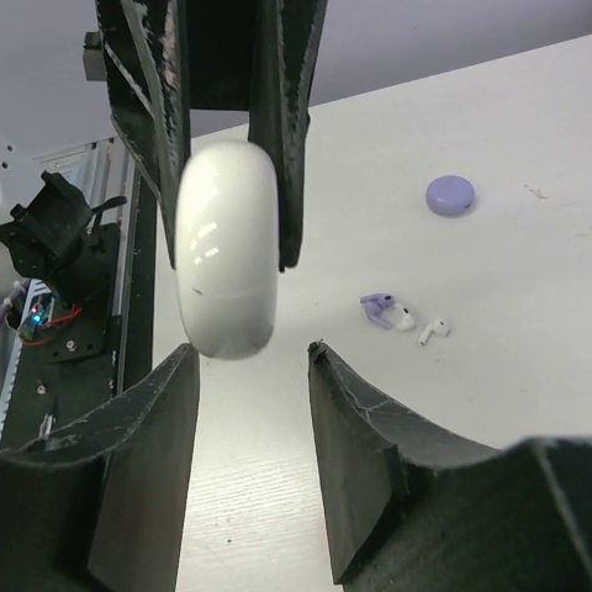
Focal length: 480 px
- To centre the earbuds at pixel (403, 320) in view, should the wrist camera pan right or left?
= right
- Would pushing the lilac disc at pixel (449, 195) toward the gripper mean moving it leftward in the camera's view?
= yes
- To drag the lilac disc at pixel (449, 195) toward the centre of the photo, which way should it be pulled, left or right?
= left
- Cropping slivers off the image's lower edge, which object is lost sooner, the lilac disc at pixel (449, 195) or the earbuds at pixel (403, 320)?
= the earbuds
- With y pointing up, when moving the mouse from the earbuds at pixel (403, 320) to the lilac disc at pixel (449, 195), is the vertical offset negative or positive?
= positive
